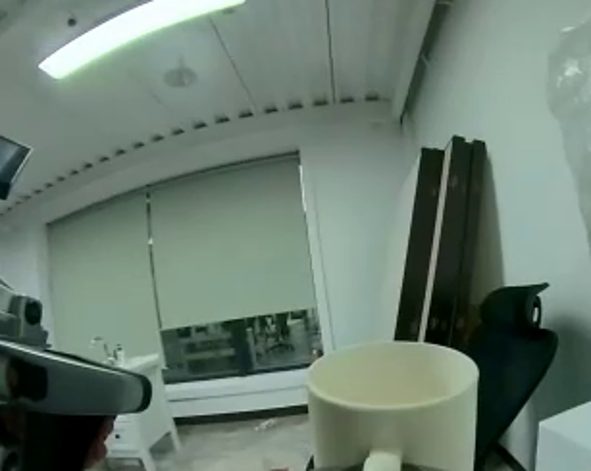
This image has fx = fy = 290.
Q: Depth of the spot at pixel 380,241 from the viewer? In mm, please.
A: About 2375 millimeters.
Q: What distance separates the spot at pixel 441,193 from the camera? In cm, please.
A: About 120 centimeters.
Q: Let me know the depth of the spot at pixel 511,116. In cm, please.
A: About 97 centimeters.
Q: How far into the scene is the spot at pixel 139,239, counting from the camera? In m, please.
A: About 2.92 meters.
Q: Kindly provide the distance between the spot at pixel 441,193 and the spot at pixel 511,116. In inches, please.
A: About 17 inches.
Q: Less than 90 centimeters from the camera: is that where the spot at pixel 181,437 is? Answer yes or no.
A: No.
